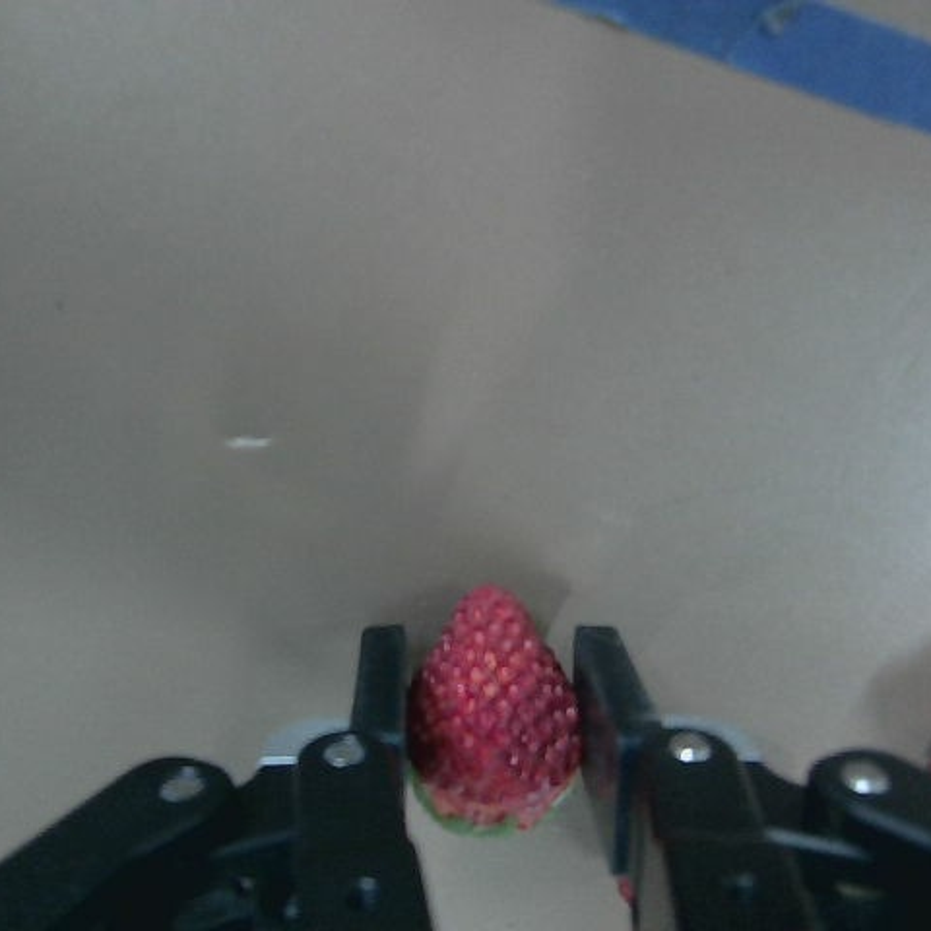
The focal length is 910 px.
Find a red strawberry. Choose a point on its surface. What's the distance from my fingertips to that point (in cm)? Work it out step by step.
Where the fingertips would meet: at (492, 682), depth ≈ 15.9 cm
Red strawberry: at (491, 703), depth ≈ 13.9 cm
Forward = object depth - fingertip depth = 13.9 - 15.9 = -2.0 cm
Right of the fingertips ≈ -0.2 cm
Down from the fingertips ≈ -0.2 cm
Straight-line distance = √(forward² + right² + down²) = √((-2.0)² + (-0.2)² + (-0.2)²) = 2.0 cm
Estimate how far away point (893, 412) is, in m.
0.14
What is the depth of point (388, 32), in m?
0.11
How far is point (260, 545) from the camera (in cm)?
14.5
